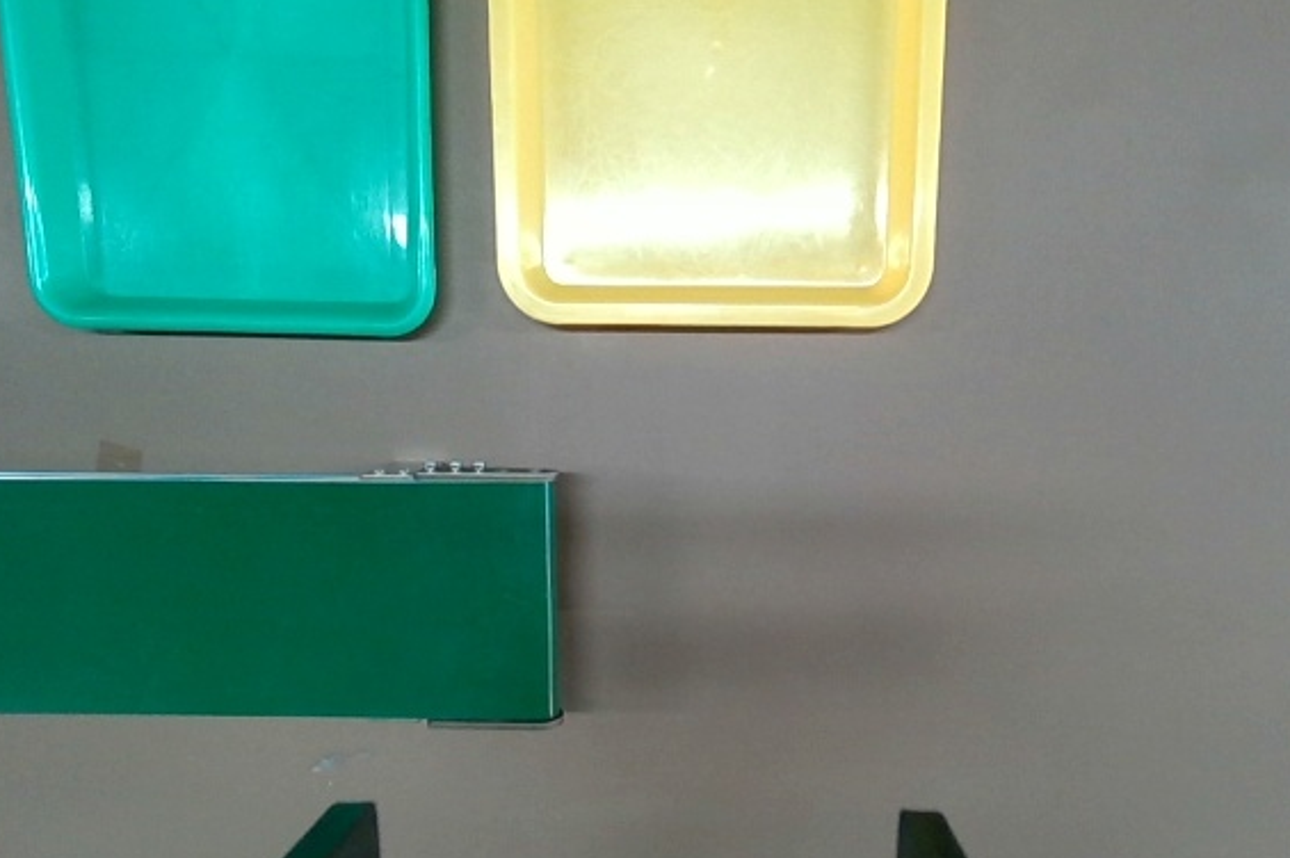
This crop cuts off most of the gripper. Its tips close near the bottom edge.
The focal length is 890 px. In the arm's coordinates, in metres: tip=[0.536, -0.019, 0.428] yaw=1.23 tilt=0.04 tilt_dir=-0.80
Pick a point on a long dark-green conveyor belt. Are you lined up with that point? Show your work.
Long dark-green conveyor belt: pixel (265, 599)
Where the gripper would land: (693, 501)
Gap right in the picture ≈ -0.258 m
Gap up in the picture ≈ -0.047 m
Picture right, in the arm's axes = (cos(yaw), sin(yaw)) = (cos(1.23), sin(1.23)) = (0.334, 0.942)
Picture up, in the arm's axes = (-sin(yaw), cos(yaw)) = (-0.942, 0.334)
Move = gap right × picture right + gap up × picture up = -0.258 × (0.334, 0.942) + (-0.047) × (-0.942, 0.334) = (-0.042, -0.259) m
Target = tip + move = (0.536, -0.019) + (-0.042, -0.259) = (0.494, -0.278) m
Distance to move = √((-0.042)² + (-0.259)²) = 0.262 m
Lined up (within 0.02 m)? 0.262 ≥ 0.02, so no
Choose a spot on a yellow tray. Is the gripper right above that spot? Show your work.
Yellow tray: pixel (711, 302)
Where the gripper would land: (693, 501)
Gap right in the picture ≈ 0.013 m
Gap up in the picture ≈ 0.128 m
Picture right, in the arm's axes = (cos(yaw), sin(yaw)) = (cos(1.23), sin(1.23)) = (0.334, 0.942)
Picture up, in the arm's axes = (-sin(yaw), cos(yaw)) = (-0.942, 0.334)
Move = gap right × picture right + gap up × picture up = 0.013 × (0.334, 0.942) + 0.128 × (-0.942, 0.334) = (-0.116, 0.055) m
Target = tip + move = (0.536, -0.019) + (-0.116, 0.055) = (0.420, 0.036) m
Distance to move = √((-0.116)² + 0.055²) = 0.128 m
Lined up (within 0.02 m)? 0.128 ≥ 0.02, so no
